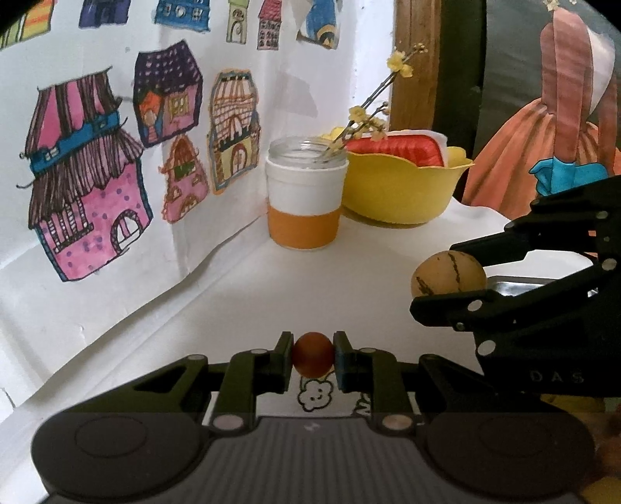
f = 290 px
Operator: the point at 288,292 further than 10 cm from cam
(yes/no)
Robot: Yes.
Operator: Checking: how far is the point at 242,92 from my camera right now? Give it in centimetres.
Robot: The depth is 21.2 cm.
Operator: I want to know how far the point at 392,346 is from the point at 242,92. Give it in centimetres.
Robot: About 24.6 cm apart.
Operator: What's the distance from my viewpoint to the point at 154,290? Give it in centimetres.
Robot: Looks like 17.9 cm.
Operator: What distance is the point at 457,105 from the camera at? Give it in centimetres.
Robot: Depth: 53.2 cm.
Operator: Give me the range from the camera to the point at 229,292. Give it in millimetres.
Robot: It's about 245 mm away.
